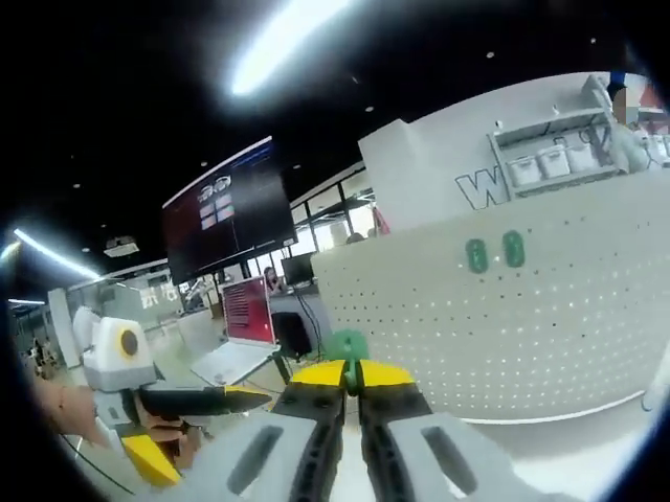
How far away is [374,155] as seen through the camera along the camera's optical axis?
2.847m

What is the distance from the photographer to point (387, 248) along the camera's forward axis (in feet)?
1.100

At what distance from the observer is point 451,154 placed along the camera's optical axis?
234.2 cm

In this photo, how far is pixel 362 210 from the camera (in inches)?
158.29

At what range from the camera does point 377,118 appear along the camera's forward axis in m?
2.515

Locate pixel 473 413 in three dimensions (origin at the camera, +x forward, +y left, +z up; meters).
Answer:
(0.276, -0.225, -0.283)

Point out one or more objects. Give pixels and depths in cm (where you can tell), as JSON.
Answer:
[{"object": "large dark screen", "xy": [225, 225], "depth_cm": 63.4}, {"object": "green hook assembly", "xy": [345, 344]}, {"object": "laptop", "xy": [243, 329], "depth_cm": 75.5}, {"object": "plate", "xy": [544, 324]}]

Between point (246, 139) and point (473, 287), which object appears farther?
point (246, 139)

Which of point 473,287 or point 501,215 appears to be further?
point 473,287

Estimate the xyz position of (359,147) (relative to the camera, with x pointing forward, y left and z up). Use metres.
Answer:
(2.979, -0.159, 1.602)

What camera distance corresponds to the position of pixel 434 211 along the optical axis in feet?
8.458

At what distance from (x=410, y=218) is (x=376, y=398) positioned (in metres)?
2.843

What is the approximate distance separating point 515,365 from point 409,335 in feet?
0.610

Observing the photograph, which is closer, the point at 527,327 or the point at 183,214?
the point at 527,327

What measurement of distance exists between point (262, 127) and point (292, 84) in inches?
28.37

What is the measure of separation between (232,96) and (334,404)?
7.866 feet

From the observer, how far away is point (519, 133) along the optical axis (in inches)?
55.31

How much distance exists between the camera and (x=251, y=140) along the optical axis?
232.4 centimetres
